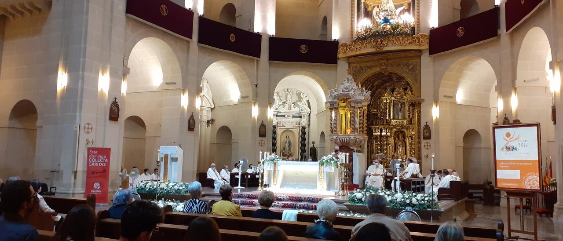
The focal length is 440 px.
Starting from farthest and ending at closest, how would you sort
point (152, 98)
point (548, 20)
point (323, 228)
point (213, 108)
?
1. point (213, 108)
2. point (152, 98)
3. point (548, 20)
4. point (323, 228)

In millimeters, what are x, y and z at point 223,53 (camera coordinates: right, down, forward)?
(-2708, -3141, 20406)

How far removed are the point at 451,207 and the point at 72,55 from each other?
41.1 feet

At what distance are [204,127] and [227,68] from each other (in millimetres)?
4177

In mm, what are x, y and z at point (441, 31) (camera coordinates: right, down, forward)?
(7162, -3979, 19469)

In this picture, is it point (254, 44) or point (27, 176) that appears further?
point (254, 44)

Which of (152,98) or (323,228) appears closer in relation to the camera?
(323,228)

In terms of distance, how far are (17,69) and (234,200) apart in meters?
9.00

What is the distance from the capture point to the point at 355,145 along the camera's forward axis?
1872cm

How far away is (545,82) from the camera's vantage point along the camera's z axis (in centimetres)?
1541

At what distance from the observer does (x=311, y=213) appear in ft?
20.9

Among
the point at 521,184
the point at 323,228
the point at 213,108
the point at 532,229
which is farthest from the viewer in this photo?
the point at 213,108

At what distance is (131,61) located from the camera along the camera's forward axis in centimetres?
1966

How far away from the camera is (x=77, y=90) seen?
14008mm

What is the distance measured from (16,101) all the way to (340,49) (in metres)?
14.3

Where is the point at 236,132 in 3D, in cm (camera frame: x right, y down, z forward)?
(-228, 59, 2208)

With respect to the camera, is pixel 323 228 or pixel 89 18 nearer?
pixel 323 228

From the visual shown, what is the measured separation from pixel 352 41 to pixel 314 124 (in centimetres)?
651

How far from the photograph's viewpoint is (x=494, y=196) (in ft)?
57.4

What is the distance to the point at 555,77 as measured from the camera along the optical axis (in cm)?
1185

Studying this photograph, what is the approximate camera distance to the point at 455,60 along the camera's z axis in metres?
19.4

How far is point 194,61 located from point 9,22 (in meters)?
6.90

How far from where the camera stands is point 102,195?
12.5 m
